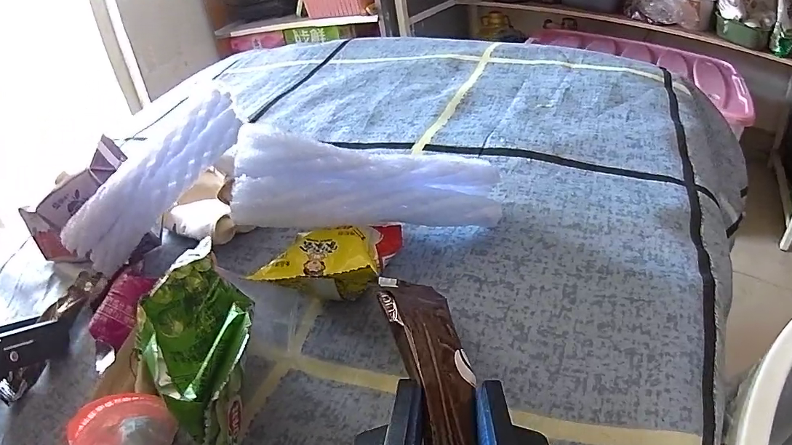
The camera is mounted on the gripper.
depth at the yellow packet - 16.5 centimeters
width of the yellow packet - 2.5 centimeters
